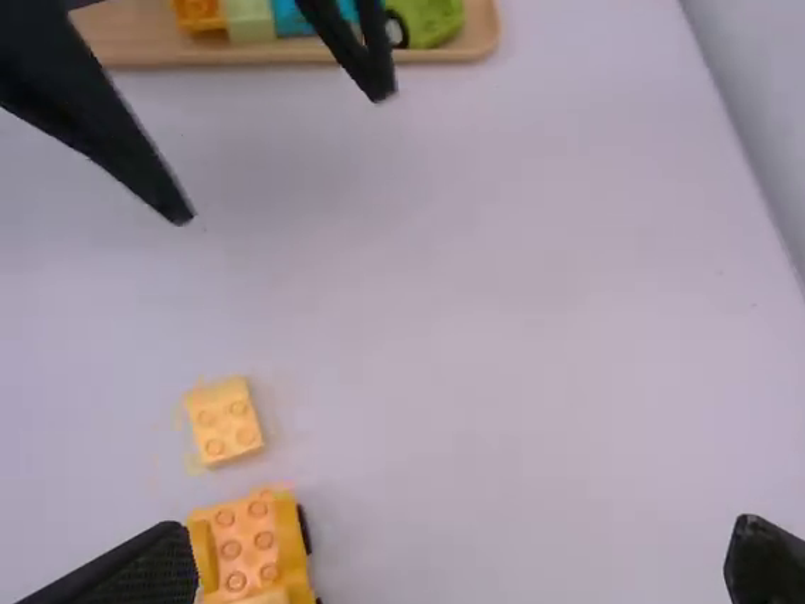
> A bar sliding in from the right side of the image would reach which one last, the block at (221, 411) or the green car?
the block
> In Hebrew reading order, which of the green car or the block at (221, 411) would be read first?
the green car
